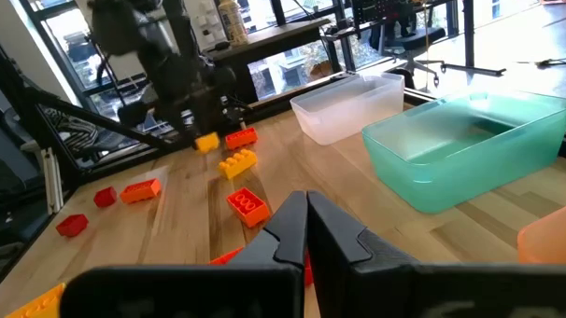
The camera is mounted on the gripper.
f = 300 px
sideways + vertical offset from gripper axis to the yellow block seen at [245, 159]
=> In the gripper's own frame, pointing the fingers straight at the yellow block seen at [245, 159] calls for a shift of 7.2 centimetres left and 14.7 centimetres down.
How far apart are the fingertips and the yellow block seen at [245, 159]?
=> The distance from the fingertips to the yellow block seen at [245, 159] is 43.4 centimetres.
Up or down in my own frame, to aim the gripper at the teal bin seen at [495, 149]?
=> In the gripper's frame, the vertical direction toward the teal bin seen at [495, 149] is down.
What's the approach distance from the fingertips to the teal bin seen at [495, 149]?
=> For the fingertips to be even with the teal bin, the arm must advance 18.0 centimetres.
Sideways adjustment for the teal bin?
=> Laterally, the teal bin lies away from the gripper tips by 20.0 centimetres right.
